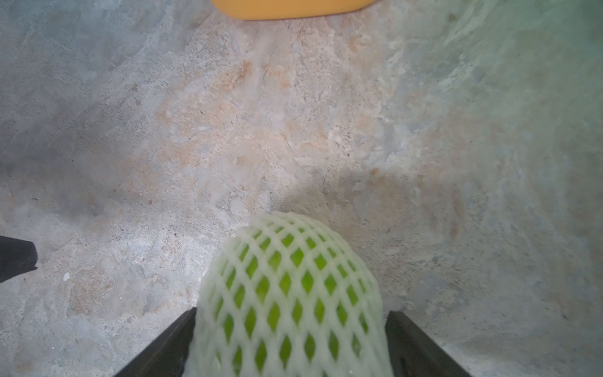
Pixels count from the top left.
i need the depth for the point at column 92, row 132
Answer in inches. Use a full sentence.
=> The z-distance from the camera to the point at column 92, row 132 is 7.8 in.
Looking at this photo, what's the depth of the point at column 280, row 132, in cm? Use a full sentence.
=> From the viewpoint of this photo, the point at column 280, row 132 is 15.2 cm away.
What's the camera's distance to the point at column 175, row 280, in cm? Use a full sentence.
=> The point at column 175, row 280 sits 17.1 cm from the camera.
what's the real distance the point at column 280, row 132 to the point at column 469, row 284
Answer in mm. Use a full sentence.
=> Measured in 3D, the distance from the point at column 280, row 132 to the point at column 469, row 284 is 147 mm.
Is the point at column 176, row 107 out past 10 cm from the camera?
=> yes
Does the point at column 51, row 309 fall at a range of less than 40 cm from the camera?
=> yes
